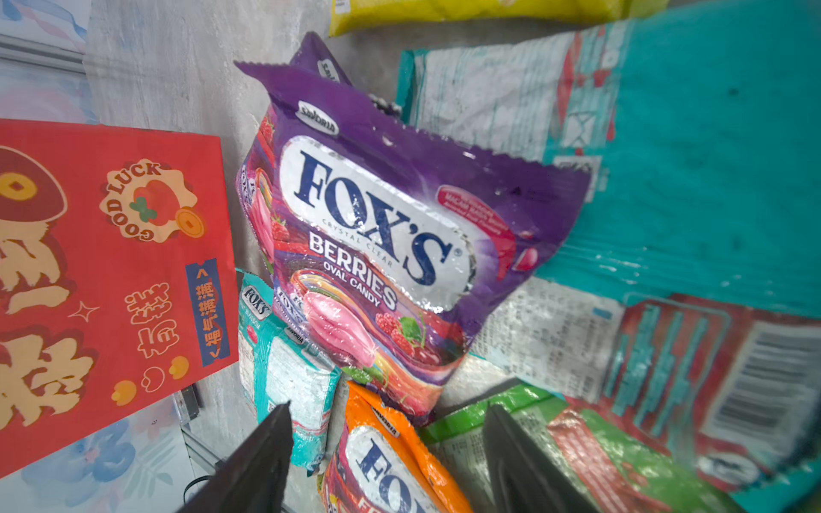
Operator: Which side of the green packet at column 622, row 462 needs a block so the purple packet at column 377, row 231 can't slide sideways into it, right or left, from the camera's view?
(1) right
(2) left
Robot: 2
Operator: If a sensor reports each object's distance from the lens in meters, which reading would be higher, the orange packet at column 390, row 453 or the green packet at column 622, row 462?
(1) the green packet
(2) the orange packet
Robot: 2
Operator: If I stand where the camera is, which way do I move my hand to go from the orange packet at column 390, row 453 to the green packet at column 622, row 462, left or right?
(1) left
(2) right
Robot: 2
